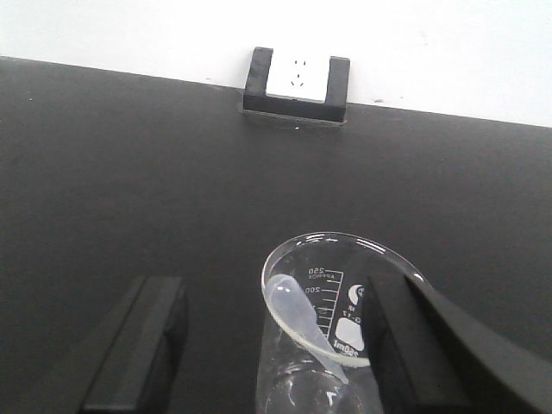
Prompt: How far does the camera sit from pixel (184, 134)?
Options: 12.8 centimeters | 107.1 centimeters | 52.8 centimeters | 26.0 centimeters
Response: 52.8 centimeters

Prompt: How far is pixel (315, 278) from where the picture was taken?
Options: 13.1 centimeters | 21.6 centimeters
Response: 21.6 centimeters

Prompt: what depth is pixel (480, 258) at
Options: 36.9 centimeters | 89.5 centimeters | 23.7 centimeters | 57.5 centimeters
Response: 36.9 centimeters

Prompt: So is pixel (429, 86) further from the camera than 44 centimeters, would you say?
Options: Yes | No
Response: Yes

